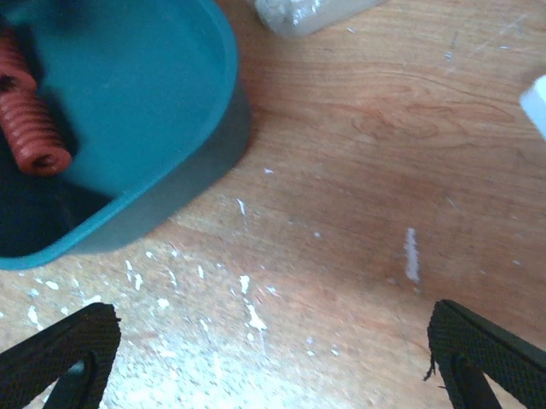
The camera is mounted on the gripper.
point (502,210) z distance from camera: 16.5 centimetres
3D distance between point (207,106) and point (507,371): 19.3 centimetres
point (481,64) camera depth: 18.1 centimetres
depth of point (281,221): 18.9 centimetres
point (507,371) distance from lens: 6.4 centimetres
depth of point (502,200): 16.6 centimetres
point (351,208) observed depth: 18.1 centimetres
